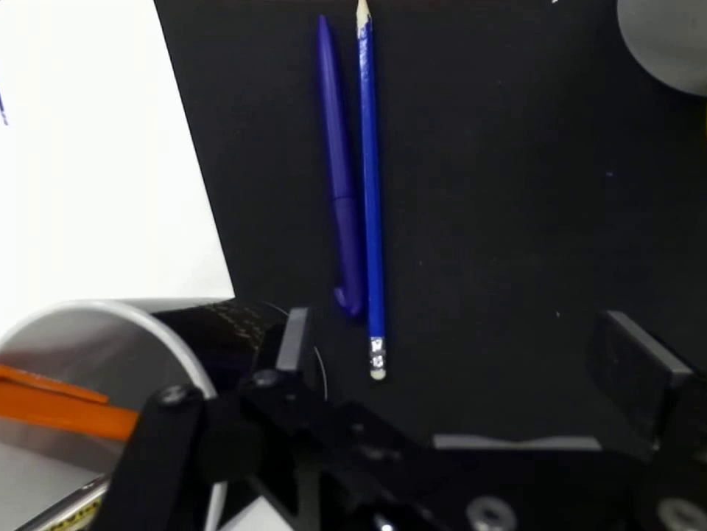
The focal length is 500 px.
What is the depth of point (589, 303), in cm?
20.8
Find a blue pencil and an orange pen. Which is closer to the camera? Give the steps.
Blue pencil: at (370, 192), depth ≈ 22.6 cm
Orange pen: at (41, 401), depth ≈ 15.6 cm
Comparison: 15.6 < 22.6
Answer: orange pen
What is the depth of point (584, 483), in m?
0.08
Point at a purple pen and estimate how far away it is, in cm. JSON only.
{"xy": [340, 169], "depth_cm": 22.7}
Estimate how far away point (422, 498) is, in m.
0.07
